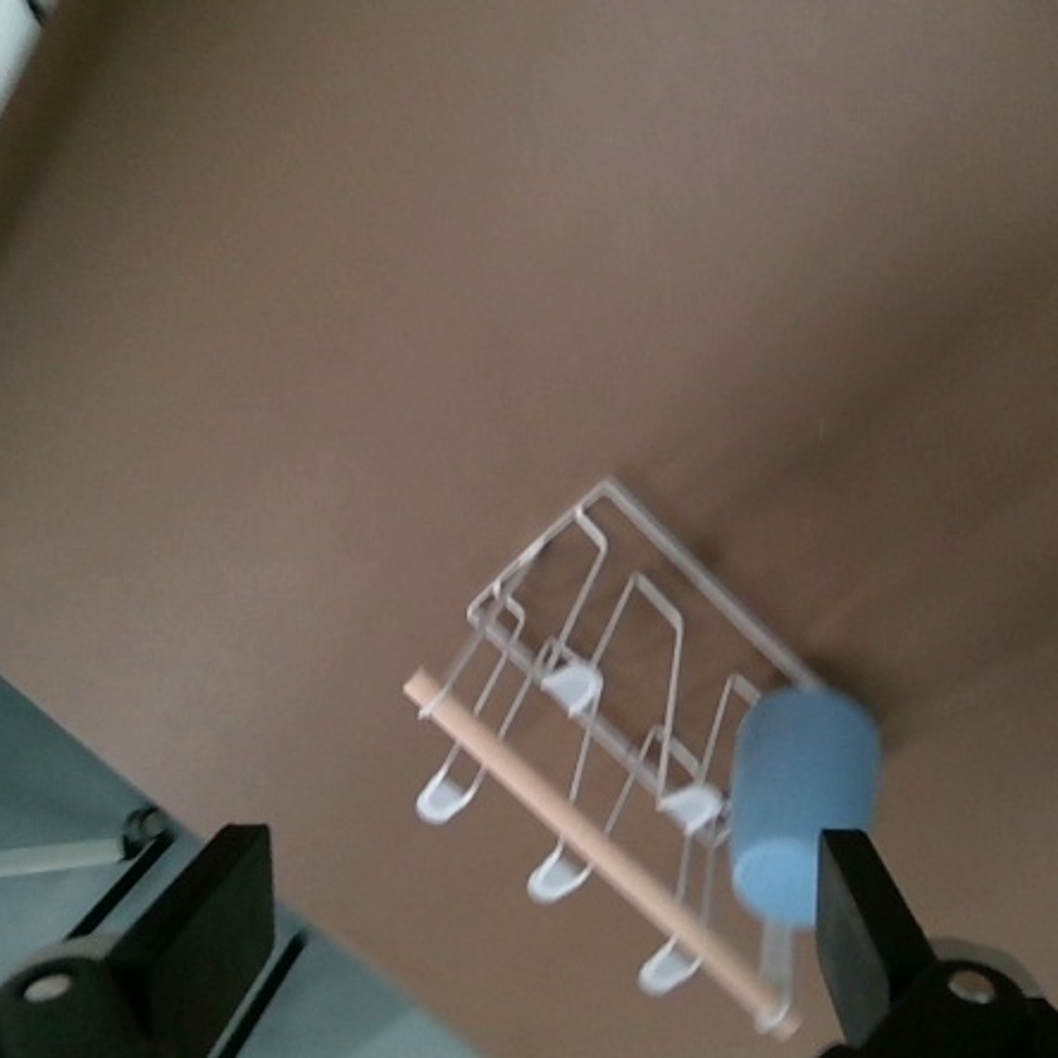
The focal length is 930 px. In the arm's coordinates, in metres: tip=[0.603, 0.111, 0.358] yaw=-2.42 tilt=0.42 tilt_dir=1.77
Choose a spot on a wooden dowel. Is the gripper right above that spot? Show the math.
Wooden dowel: pixel (501, 761)
Where the gripper would land: (733, 320)
Gap right in the image ≈ -0.081 m
Gap up in the image ≈ -0.158 m
Image right, in the arm's axes = (cos(yaw), sin(yaw)) = (cos(-2.42), sin(-2.42)) = (-0.751, -0.661)
Image up, in the arm's axes = (-sin(yaw), cos(yaw)) = (0.661, -0.751)
Move = gap right × image right + gap up × image up = -0.081 × (-0.751, -0.661) + (-0.158) × (0.661, -0.751) = (-0.044, 0.172) m
Target = tip + move = (0.603, 0.111) + (-0.044, 0.172) = (0.559, 0.283) m
Distance to move = √((-0.044)² + 0.172²) = 0.178 m
Lined up (within 0.02 m)? 0.178 ≥ 0.02, so no
